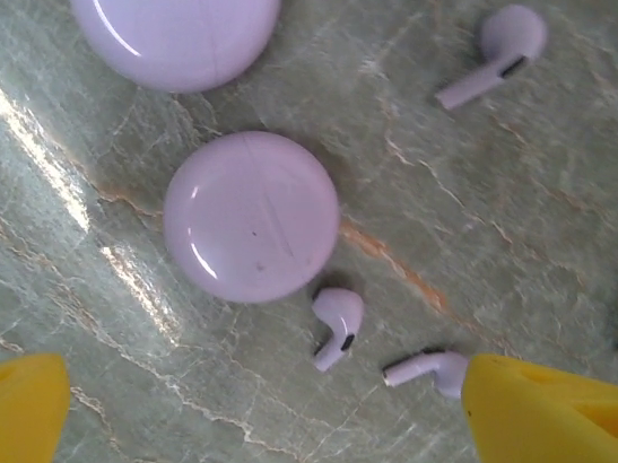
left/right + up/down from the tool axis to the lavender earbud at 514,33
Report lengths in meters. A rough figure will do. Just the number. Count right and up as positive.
0.07, 0.06
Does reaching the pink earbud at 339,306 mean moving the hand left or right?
right
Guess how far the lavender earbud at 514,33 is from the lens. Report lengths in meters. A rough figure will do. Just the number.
0.12
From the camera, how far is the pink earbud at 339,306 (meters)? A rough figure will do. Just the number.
0.14
